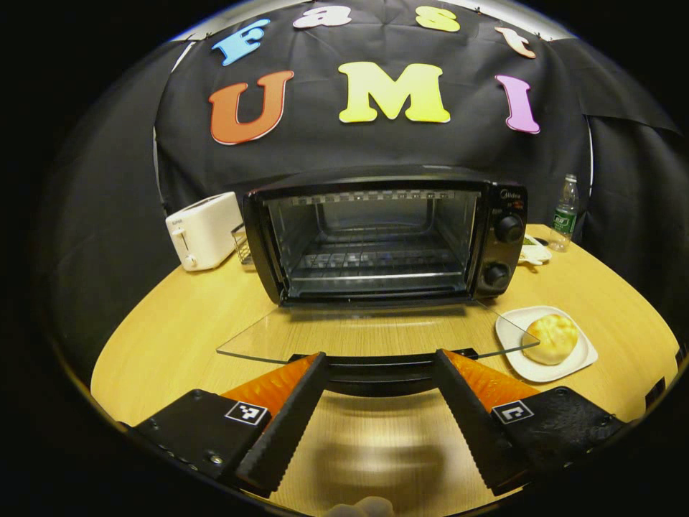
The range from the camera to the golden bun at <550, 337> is 156 mm.
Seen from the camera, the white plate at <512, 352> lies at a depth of 186 mm.
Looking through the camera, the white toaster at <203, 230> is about 414 mm away.
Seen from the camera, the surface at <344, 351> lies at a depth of 245 mm.
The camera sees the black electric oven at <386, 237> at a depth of 417 mm.
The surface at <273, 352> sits 253 mm from the camera.
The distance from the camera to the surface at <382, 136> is 524 mm.
